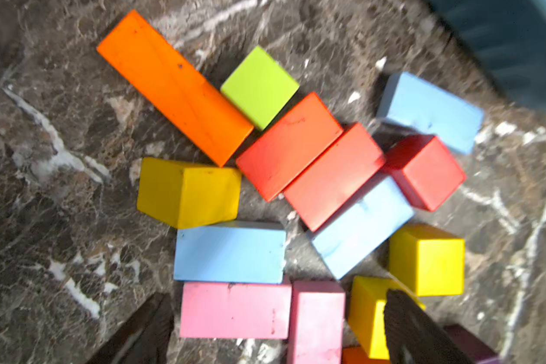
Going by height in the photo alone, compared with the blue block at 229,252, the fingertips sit lower.
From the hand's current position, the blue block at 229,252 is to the left.
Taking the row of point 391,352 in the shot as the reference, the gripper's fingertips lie above it.
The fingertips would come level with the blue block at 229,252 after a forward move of 5.4 cm.
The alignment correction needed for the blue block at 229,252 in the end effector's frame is 2.4 cm to the left and 3.6 cm down.
